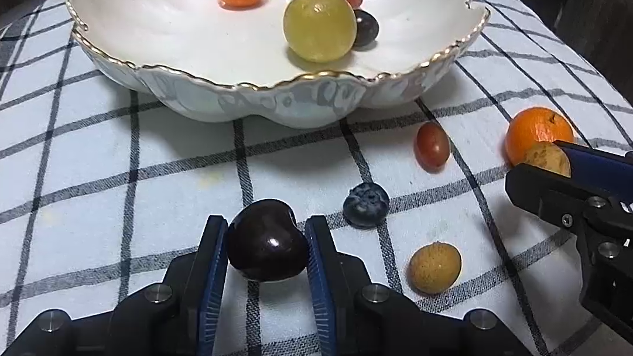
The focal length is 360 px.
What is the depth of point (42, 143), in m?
0.201
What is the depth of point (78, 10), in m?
0.194
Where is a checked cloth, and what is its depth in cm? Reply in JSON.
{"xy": [72, 187], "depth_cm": 17.9}
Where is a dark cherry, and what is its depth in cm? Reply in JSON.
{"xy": [268, 247], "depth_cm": 10.5}
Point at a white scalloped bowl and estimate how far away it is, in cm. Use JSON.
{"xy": [151, 20], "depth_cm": 26.6}
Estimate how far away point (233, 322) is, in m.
0.133
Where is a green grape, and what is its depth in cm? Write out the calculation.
Location: (320, 26)
Endpoints: (283, 25), (356, 25)
Size in the image = 356 - 283 = 73 px
True size: about 4.5 cm
Depth = focal length * true size / size in the image = 360 * 4.5 / 73 = 22.2 cm
